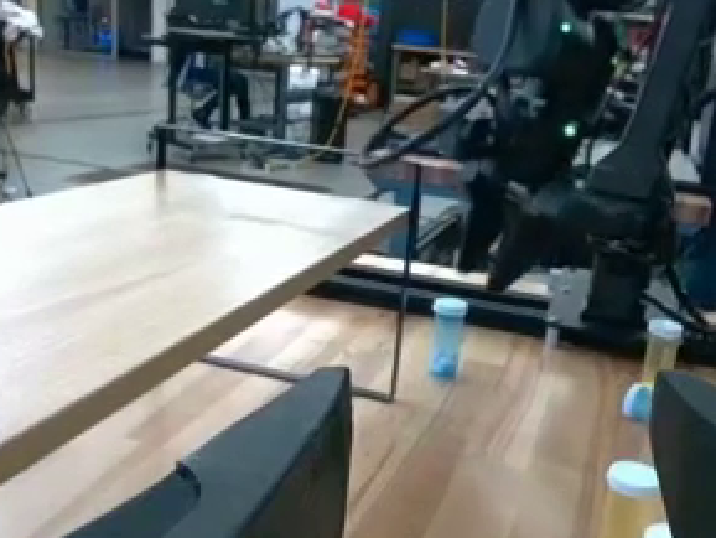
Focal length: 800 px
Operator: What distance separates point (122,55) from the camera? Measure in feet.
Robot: 15.0 feet
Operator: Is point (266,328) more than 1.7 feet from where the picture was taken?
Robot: Yes
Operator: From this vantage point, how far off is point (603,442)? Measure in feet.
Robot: 1.8 feet
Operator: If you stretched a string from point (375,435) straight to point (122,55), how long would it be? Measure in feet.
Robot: 14.5 feet
